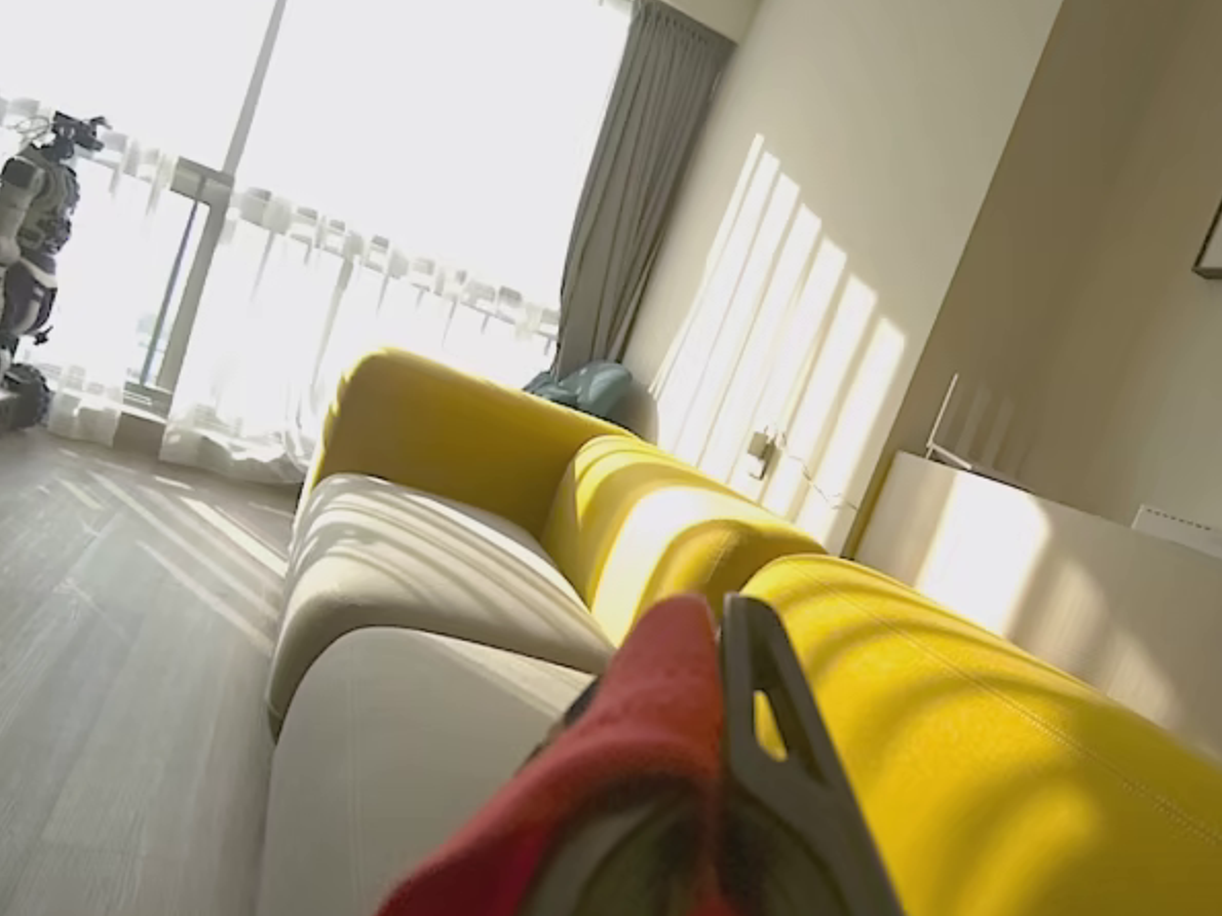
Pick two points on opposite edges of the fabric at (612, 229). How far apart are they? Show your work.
Physical span ≈ 140.1 cm
Edges: (562, 370), (688, 19)
Span in pixels = sqrt((688 - 562)^2 + (370 - 19)^2) = 373 px
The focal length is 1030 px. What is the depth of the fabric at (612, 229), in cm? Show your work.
Depth = focal length * physical span / span in pixels = 1030 * 140.1 / 373 = 386.9 cm
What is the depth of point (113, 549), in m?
2.52
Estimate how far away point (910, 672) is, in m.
1.29
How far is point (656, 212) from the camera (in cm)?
388.7
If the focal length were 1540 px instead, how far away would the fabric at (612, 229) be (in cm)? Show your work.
Depth = focal length * physical span / span in pixels = 1540 * 140.1 / 373 = 578.4 cm
